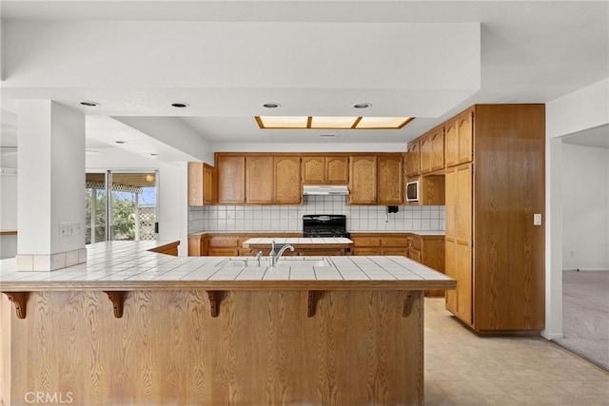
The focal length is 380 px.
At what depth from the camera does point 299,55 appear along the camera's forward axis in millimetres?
2080

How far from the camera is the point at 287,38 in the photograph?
2062mm

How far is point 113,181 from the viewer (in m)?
5.94

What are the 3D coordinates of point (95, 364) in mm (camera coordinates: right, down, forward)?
(-1303, 1009, 2381)

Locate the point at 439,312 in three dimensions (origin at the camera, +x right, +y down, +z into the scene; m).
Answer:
(1.65, 1.34, 4.67)

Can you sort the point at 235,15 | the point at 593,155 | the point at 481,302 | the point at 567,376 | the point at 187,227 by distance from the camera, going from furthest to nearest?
1. the point at 593,155
2. the point at 187,227
3. the point at 481,302
4. the point at 567,376
5. the point at 235,15

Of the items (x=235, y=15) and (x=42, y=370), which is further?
(x=42, y=370)

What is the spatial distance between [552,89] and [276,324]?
3.01 m

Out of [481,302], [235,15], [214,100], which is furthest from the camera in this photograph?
[481,302]

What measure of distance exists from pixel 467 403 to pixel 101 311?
2435mm

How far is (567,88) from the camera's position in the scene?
325 centimetres

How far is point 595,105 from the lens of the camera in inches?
123

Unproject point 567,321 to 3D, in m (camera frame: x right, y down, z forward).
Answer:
(2.92, 1.32, 4.24)

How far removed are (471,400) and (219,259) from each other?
80.2 inches

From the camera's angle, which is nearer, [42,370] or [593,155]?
[42,370]

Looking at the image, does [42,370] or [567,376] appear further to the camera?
[567,376]

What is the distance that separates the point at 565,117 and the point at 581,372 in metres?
2.16

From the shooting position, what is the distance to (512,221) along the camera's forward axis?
372 cm

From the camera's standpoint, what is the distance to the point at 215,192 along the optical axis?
609 cm

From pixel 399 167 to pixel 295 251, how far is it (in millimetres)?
2552

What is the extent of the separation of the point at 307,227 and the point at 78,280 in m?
4.48

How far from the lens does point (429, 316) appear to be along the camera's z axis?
450 centimetres

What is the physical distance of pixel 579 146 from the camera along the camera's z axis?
7.70m
